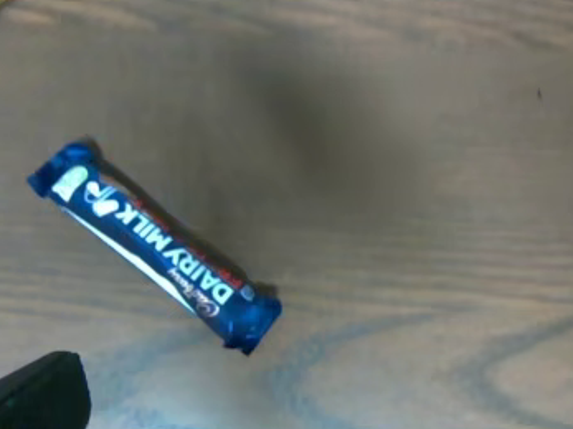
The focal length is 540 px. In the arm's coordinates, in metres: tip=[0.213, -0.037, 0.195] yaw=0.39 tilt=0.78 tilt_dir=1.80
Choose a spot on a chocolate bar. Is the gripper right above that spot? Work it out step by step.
Chocolate bar: at (78, 179)
Where the gripper would land: (266, 372)
Error right in the image ≈ -0.103 m
Error up in the image ≈ 0.095 m
Image right, in the arm's axes = (cos(yaw), sin(yaw)) = (cos(0.39), sin(0.39)) = (0.925, 0.380)
Image up, in the arm's axes = (-sin(yaw), cos(yaw)) = (-0.380, 0.925)
Move = error right × image right + error up × image up = -0.103 × (0.925, 0.380) + 0.095 × (-0.380, 0.925) = (-0.131, 0.049) m
Goal = tip + move = (0.213, -0.037) + (-0.131, 0.049) = (0.082, 0.012) m
Distance to move = √((-0.131)² + 0.049²) = 0.140 m
Lined up (within 0.02 m)? 0.140 ≥ 0.02, so no
